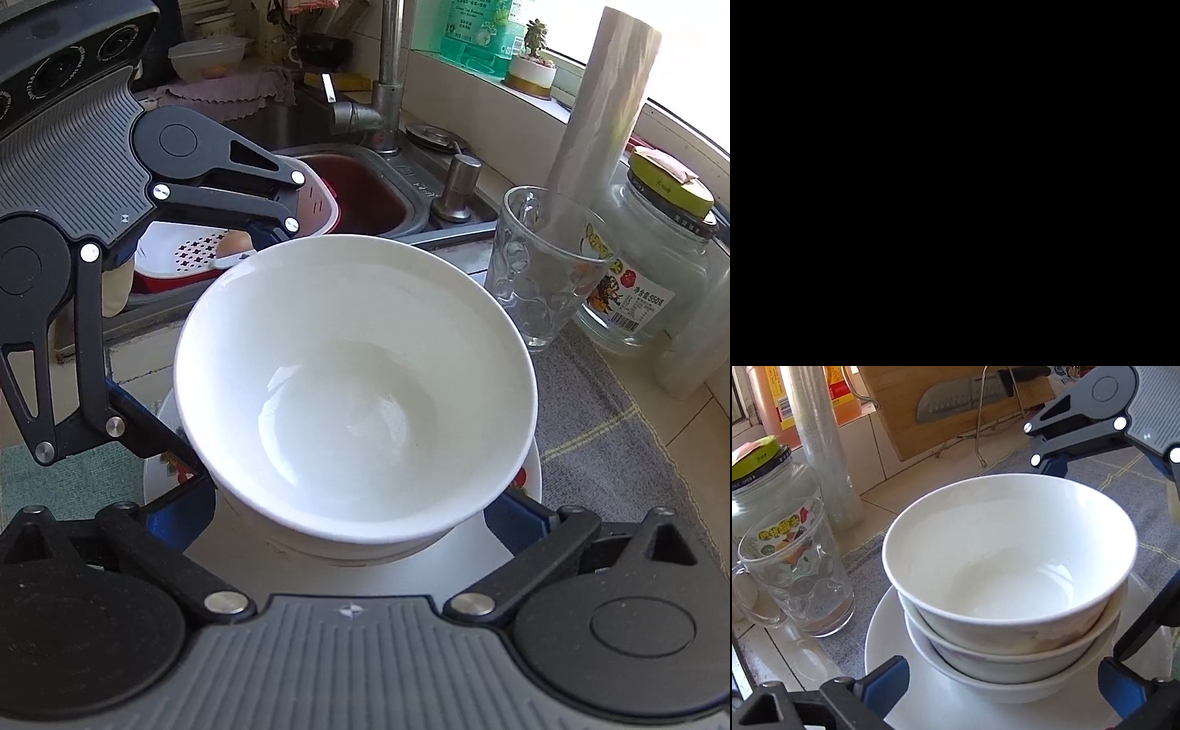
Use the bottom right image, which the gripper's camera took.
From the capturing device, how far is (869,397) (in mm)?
364

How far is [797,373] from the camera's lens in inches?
11.12

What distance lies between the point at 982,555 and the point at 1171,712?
11.9 centimetres

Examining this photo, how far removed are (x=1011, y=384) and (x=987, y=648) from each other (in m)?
0.48

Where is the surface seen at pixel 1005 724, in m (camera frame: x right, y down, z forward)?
(0.027, 0.101, 0.169)

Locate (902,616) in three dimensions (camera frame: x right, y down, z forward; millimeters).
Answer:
(-35, 43, 205)

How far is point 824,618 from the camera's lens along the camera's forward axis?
0.823ft

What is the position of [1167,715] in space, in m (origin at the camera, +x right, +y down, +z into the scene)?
(0.054, 0.043, 0.065)

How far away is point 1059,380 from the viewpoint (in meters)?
0.60

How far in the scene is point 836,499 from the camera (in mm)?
375

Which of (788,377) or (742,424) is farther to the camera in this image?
(742,424)

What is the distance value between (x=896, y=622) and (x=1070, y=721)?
4.69 inches

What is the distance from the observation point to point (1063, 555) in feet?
0.52

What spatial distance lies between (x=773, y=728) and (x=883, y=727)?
2.8 cm

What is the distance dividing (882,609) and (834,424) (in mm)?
244

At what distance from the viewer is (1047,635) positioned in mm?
101

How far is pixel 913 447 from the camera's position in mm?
395

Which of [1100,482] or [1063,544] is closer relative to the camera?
[1063,544]

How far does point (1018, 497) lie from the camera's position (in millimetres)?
169

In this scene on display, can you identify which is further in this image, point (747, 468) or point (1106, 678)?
point (747, 468)

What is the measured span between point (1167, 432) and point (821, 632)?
0.915 ft

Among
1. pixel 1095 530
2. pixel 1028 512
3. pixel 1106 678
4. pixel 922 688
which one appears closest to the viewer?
pixel 1106 678

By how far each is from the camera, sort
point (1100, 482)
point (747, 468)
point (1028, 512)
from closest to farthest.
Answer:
point (1028, 512) → point (747, 468) → point (1100, 482)
